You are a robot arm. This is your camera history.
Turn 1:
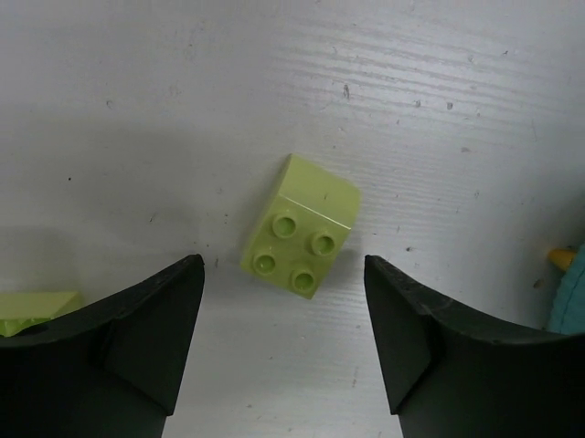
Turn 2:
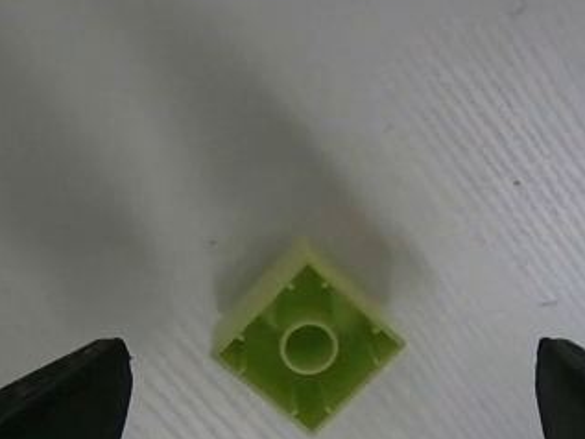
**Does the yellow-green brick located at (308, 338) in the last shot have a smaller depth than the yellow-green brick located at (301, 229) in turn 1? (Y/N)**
N

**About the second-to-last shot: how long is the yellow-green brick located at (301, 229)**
50 millimetres

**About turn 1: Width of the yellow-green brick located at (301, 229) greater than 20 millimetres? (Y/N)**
Y

